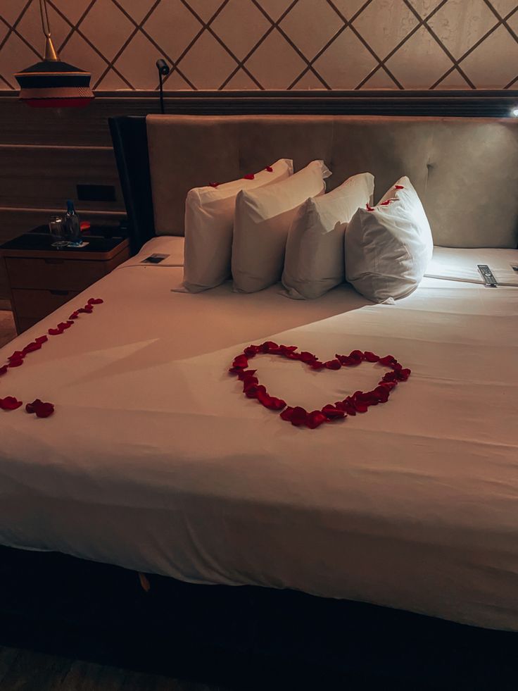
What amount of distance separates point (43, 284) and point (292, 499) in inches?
76.9

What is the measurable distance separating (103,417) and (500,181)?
2009mm

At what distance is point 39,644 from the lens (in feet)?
4.11

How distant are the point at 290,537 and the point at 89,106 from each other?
8.17 ft

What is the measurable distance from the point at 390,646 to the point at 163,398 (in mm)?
733

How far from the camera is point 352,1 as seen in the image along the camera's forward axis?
7.56ft

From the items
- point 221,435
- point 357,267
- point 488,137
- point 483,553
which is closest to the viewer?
point 483,553

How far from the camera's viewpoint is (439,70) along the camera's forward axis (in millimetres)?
2350

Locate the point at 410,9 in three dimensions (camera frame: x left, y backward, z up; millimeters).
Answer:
(-667, -2273, 1476)

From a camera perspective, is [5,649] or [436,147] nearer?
[5,649]

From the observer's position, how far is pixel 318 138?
7.79ft

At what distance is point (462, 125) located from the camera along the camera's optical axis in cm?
226

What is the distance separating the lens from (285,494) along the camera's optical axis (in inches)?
39.6

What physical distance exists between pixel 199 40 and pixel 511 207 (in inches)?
65.0

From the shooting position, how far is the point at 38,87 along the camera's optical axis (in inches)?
88.0

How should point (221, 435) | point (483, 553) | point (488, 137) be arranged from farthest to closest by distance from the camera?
point (488, 137) → point (221, 435) → point (483, 553)

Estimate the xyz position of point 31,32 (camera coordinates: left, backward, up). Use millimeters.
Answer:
(1136, -2580, 1563)

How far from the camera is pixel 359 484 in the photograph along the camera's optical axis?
1001mm

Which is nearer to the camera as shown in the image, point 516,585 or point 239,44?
point 516,585

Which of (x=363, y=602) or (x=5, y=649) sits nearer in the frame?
(x=363, y=602)

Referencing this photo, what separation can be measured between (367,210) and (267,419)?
3.09 feet

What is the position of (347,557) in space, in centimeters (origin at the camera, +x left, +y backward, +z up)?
(-17, -99, -40)

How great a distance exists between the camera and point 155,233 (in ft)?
8.86
